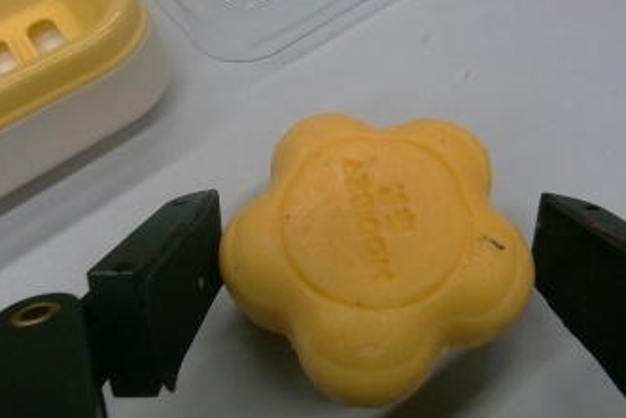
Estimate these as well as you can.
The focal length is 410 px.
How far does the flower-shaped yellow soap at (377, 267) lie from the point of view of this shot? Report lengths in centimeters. 7.6 cm.
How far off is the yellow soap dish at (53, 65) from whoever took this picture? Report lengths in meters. 0.104 m.
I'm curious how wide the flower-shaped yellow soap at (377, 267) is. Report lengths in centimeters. 5.9 cm.
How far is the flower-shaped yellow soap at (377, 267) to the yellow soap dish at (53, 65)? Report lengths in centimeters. 9.6 cm.
